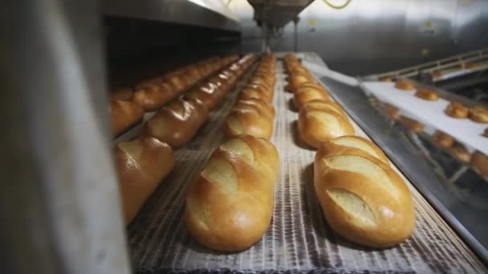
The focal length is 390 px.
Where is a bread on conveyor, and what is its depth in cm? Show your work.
Position in the image: (233, 195)
Endpoints: (210, 247), (258, 139)
Apparent span = sqrt((258 - 210)^2 + (247 - 139)^2) = 118 px
Actual span ≈ 16.0 cm
Depth = focal length * actual span / apparent span = 390 * 16.0 / 118 = 52.9 cm
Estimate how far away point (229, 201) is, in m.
0.51
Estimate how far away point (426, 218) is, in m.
0.56
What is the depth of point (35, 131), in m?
0.21
